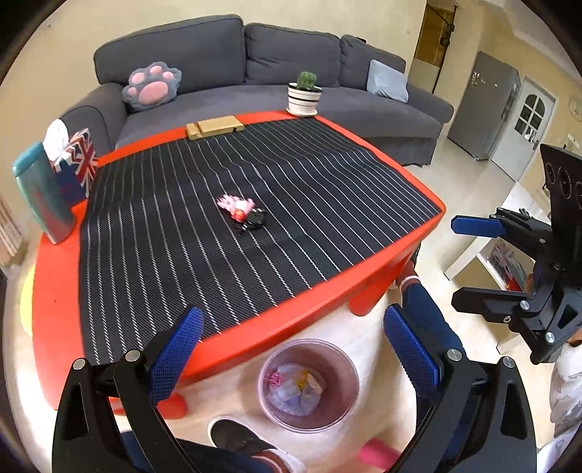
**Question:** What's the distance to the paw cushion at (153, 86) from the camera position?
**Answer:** around 0.627 meters

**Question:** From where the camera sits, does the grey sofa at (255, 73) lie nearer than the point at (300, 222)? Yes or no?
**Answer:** no

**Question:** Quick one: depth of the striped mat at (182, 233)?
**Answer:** around 0.253 meters

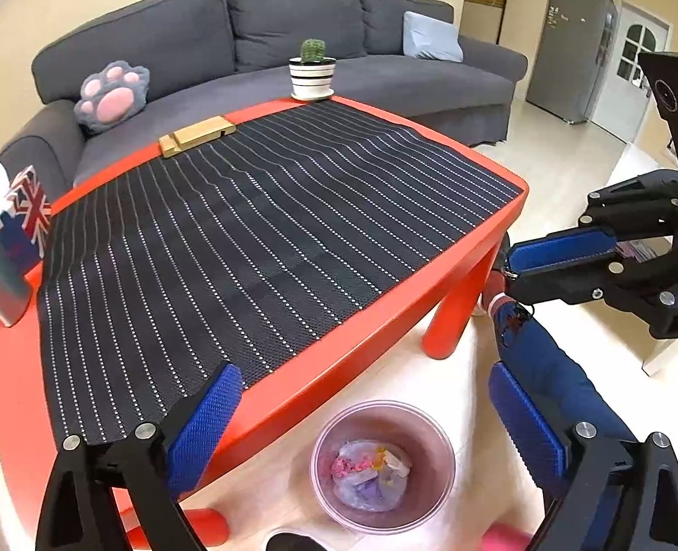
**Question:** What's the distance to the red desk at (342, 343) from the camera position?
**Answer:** around 0.210 meters

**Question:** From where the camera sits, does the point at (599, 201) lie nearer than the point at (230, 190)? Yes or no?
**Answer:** yes

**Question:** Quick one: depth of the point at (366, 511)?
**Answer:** around 0.450 meters

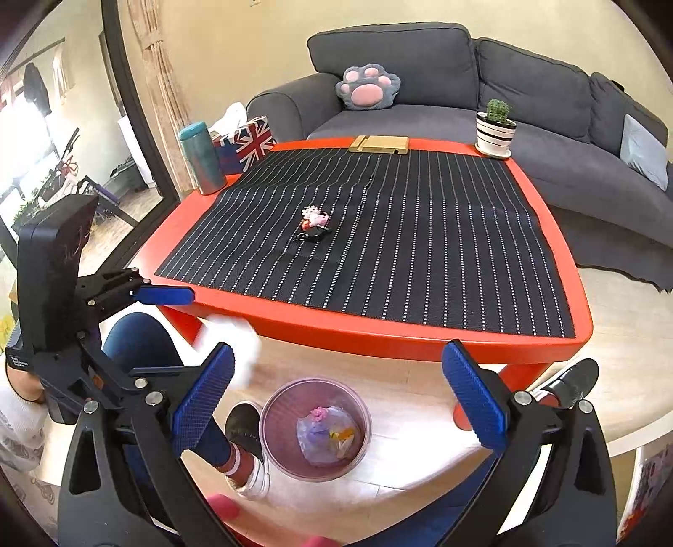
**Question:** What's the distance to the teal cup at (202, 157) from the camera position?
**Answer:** around 0.449 meters

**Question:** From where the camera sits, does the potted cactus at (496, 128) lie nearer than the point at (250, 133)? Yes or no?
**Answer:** yes

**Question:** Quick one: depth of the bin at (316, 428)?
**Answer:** around 0.550 meters

